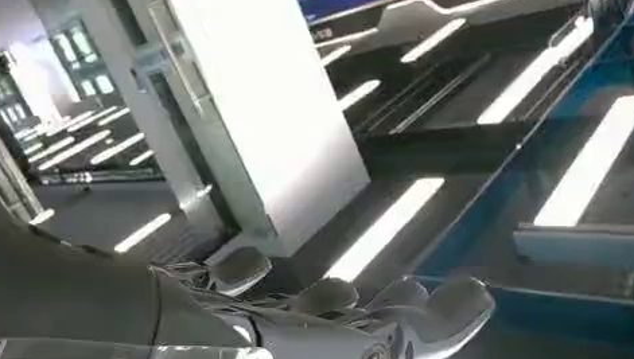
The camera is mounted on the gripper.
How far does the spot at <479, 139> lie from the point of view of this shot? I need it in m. 3.66
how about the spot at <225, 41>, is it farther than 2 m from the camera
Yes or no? Yes
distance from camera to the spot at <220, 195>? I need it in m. 3.86
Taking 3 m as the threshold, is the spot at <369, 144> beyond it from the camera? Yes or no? Yes
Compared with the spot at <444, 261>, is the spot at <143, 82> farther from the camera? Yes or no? Yes
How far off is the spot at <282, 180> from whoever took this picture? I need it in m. 3.59
